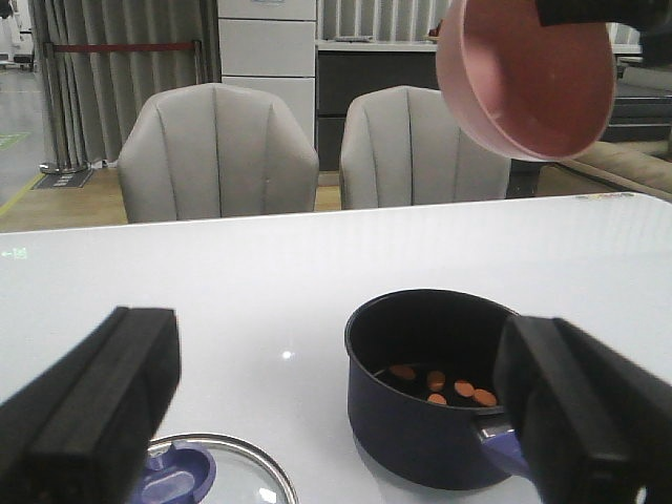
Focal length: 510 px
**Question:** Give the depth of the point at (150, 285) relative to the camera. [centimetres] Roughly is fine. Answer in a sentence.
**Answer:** From where the picture was taken, the point at (150, 285) is about 68 centimetres away.

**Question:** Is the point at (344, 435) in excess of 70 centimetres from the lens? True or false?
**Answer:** False.

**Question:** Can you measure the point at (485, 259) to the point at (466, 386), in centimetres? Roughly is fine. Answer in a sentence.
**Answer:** The Euclidean distance from the point at (485, 259) to the point at (466, 386) measures 32 centimetres.

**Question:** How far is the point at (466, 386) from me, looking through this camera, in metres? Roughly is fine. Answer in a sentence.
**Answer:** The distance from the camera to the point at (466, 386) is 0.49 metres.

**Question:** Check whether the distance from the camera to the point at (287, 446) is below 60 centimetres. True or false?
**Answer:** True.

